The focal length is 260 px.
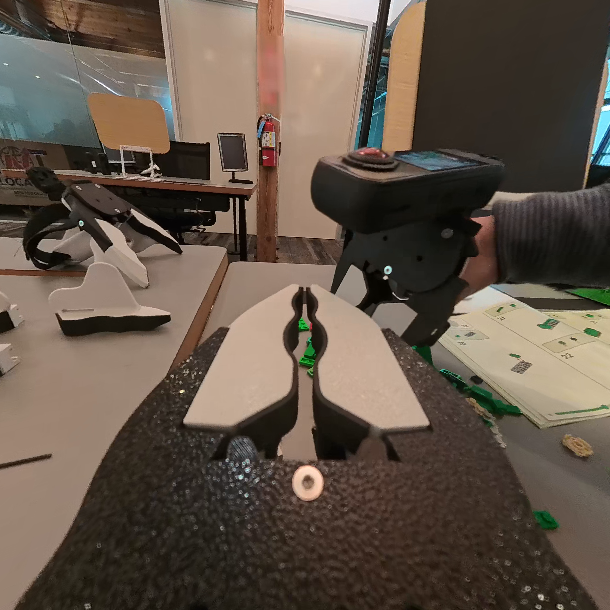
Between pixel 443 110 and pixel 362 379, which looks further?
pixel 443 110

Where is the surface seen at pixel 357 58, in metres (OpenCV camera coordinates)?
(0.619, -2.916, 3.029)

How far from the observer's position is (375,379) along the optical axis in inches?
2.99

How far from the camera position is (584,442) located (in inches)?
7.67

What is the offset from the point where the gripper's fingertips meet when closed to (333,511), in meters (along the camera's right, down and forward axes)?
(0.005, 0.046, -0.098)

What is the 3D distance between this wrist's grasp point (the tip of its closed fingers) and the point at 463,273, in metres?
0.128

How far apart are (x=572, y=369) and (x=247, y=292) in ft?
1.315

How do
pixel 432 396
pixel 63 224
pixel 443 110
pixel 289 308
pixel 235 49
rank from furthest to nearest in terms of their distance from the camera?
pixel 235 49, pixel 443 110, pixel 63 224, pixel 289 308, pixel 432 396

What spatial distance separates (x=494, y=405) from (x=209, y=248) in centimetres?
47.2

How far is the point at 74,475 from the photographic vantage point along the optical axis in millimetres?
123

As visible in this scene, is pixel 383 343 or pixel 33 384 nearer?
pixel 383 343

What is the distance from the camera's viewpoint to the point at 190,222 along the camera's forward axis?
201.9 centimetres

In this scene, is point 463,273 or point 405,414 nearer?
point 405,414

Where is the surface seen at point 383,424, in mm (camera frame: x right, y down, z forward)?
(20, 30, 64)

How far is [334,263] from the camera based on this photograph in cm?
287.6

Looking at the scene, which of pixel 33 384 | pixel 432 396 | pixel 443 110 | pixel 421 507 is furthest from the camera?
pixel 443 110

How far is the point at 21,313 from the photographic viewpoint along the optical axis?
24.1 centimetres

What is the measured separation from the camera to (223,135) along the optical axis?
7.816 feet

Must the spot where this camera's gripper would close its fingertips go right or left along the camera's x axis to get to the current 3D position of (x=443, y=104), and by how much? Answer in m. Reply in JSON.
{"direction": "right", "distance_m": 0.185}

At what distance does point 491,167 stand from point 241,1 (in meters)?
4.047

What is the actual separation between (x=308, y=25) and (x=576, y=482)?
4188mm

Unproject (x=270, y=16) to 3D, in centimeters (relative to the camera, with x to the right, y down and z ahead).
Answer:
(-23.6, -199.3, 176.7)

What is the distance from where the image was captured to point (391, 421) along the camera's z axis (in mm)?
65

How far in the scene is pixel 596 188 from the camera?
171mm

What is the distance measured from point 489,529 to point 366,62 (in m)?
4.217

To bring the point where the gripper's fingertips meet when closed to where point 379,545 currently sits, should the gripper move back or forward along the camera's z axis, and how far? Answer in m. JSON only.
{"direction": "back", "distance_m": 0.102}

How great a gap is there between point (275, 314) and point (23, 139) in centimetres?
486.5
